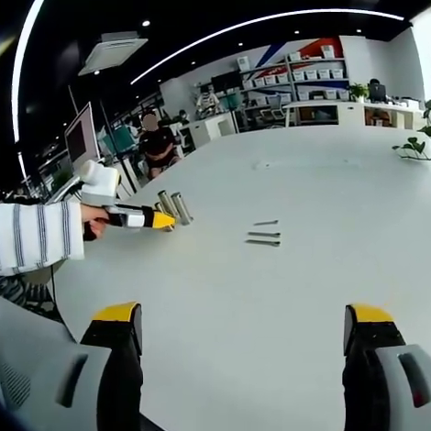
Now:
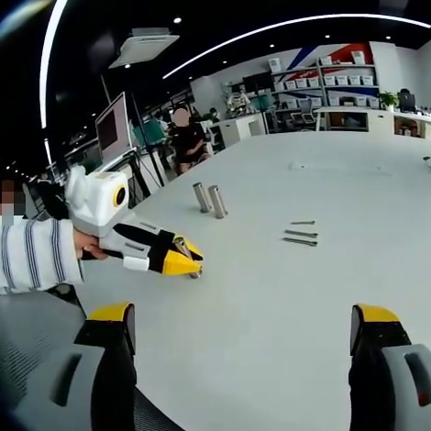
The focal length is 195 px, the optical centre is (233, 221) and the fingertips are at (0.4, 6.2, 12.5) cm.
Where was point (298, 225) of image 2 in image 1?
[261, 226]
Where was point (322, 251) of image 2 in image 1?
[284, 251]
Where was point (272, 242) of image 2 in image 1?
[236, 245]
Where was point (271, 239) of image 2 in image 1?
[236, 242]
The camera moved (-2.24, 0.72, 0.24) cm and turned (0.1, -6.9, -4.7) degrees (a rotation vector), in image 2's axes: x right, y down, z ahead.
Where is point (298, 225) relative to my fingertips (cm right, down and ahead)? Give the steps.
In image 1: (261, 226)
Lens distortion: too large to triangulate
Depth by eye ≈ 30.4 cm
Right of the camera ≈ 10.5 cm
Down from the camera ≈ 0.6 cm
Offset = (right, down, depth) - fingertips = (10.5, 0.6, 30.4) - (0.4, 6.2, 12.5) = (10.1, -5.6, 17.9) cm
If I closed now, would that point be between the fingertips? no
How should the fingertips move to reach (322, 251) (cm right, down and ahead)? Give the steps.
In image 1: (284, 251)
Lens distortion: too large to triangulate
Depth by eye ≈ 24.3 cm
Right of the camera ≈ 12.0 cm
Down from the camera ≈ 4.1 cm
Offset = (right, down, depth) - fingertips = (12.0, 4.1, 24.3) - (0.4, 6.2, 12.5) = (11.6, -2.1, 11.8) cm
If I closed now, would that point be between the fingertips? no
